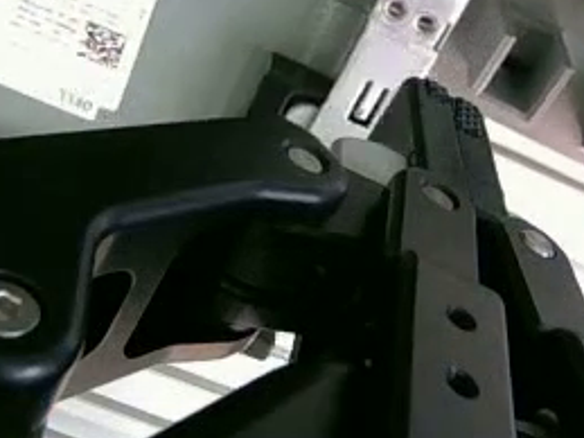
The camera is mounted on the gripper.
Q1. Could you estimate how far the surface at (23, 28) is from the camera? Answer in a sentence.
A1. The distance from the camera to the surface at (23, 28) is 213 millimetres.

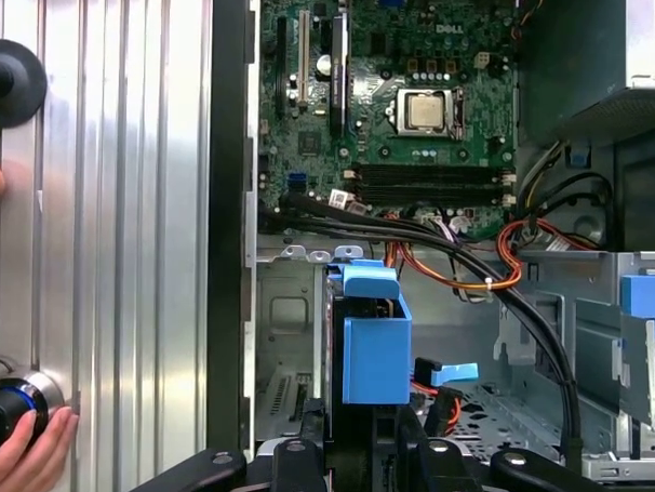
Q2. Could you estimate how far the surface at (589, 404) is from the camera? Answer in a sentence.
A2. The distance from the camera to the surface at (589, 404) is 283 millimetres.

